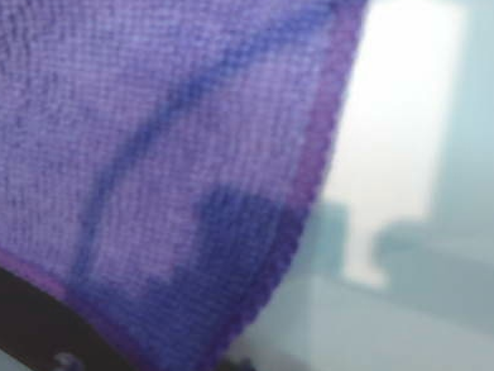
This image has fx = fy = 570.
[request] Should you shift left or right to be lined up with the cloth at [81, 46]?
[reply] Left
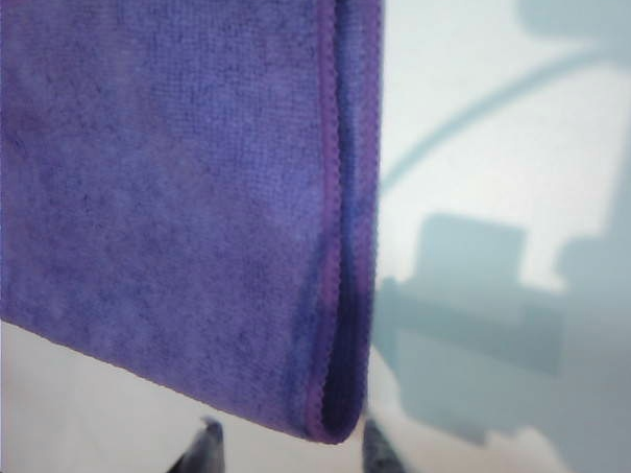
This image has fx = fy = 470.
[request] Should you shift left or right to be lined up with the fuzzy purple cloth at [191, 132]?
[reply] Left
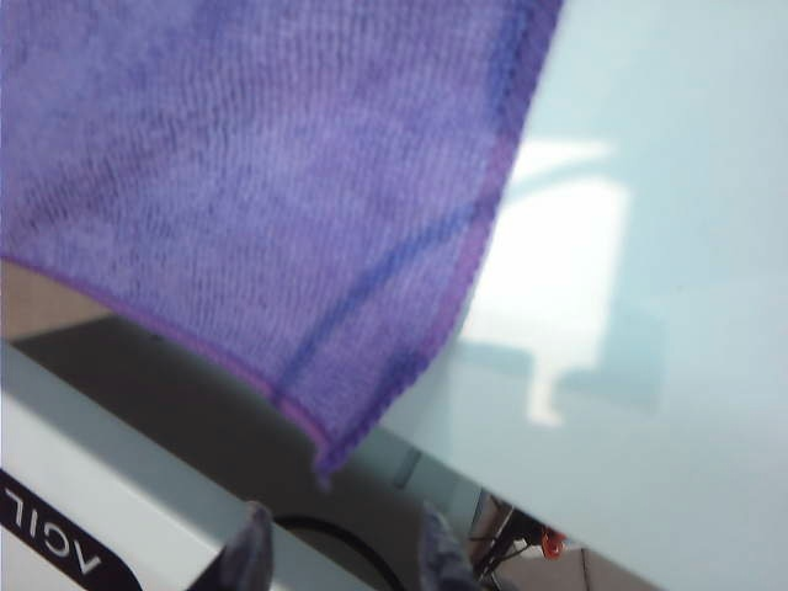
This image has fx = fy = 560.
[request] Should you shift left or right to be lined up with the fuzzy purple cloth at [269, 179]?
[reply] Left
